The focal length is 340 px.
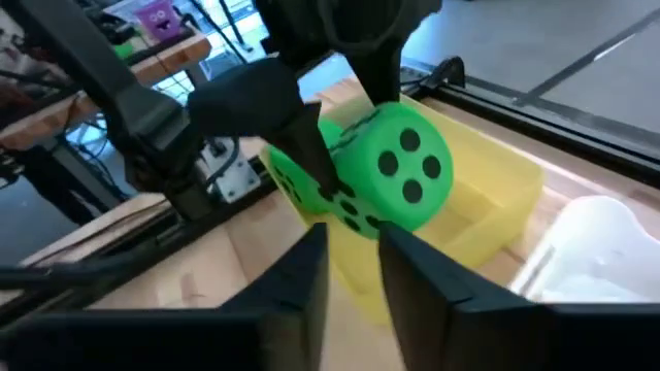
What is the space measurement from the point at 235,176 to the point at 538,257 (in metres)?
0.37

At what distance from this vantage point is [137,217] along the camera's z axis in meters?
0.50

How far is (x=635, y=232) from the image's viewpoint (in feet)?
0.69

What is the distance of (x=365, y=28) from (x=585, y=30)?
250.2cm

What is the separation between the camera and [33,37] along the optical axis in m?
0.29

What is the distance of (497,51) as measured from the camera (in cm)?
214.8

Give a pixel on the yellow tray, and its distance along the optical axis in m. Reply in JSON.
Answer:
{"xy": [485, 196], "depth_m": 0.342}

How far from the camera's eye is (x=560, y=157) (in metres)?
0.35

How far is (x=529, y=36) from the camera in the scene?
7.026 ft

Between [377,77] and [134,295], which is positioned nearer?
[377,77]

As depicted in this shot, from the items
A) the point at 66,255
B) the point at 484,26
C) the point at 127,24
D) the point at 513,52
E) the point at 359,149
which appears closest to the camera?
the point at 359,149

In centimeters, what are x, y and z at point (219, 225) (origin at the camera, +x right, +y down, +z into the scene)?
(-14.3, 5.4, 43.8)

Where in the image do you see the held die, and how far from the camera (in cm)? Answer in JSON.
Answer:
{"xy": [401, 169], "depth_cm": 22.6}

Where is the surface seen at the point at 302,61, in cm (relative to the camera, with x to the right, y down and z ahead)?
(-1.5, -7.2, 19.8)

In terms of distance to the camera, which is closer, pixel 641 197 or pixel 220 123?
pixel 220 123

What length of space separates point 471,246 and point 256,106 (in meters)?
0.20

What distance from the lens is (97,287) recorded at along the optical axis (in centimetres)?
39.8

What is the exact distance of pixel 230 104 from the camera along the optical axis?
0.507ft

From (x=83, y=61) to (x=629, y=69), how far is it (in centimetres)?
225.5
